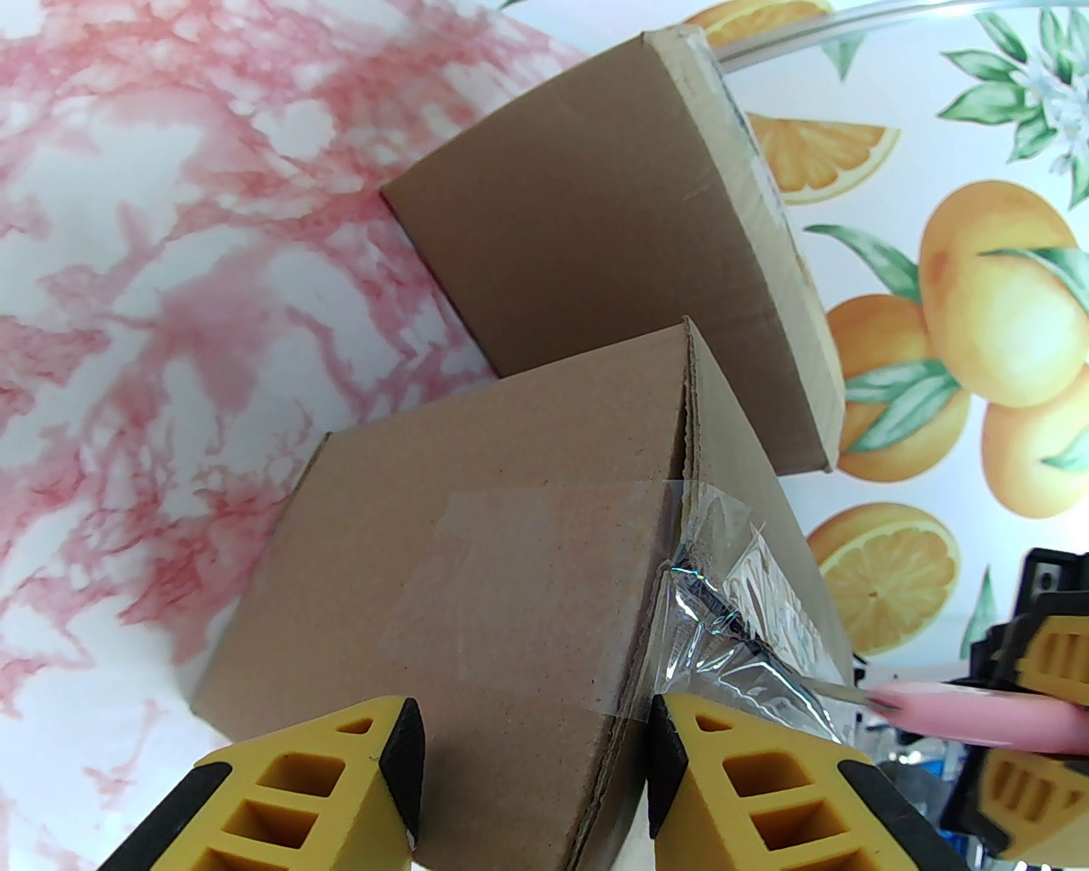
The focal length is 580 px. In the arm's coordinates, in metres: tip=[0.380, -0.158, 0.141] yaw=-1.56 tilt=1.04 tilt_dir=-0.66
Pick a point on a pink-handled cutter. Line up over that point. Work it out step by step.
Pink-handled cutter: pixel (960, 718)
Going straight down, the gripper lands at: (499, 703)
Error right in the image ≈ 0.053 m
Error up in the image ≈ -0.016 m
Image right, in the arm's axes = (cos(yaw), sin(yaw)) = (cos(-1.56), sin(-1.56)) = (0.011, -1.000)
Image up, in the arm's axes = (-sin(yaw), cos(yaw)) = (1.000, 0.011)
Move = error right · image right + error up · image up = 0.053 · (0.011, -1.000) + (-0.016) · (1.000, 0.011) = (-0.015, -0.053) m
Target = tip + move = (0.380, -0.158) + (-0.015, -0.053) = (0.365, -0.211) m
Distance to move = √((-0.015)² + (-0.053)²) = 0.055 m
Lined up already (within 0.02 m)? 0.055 ≥ 0.02, so no
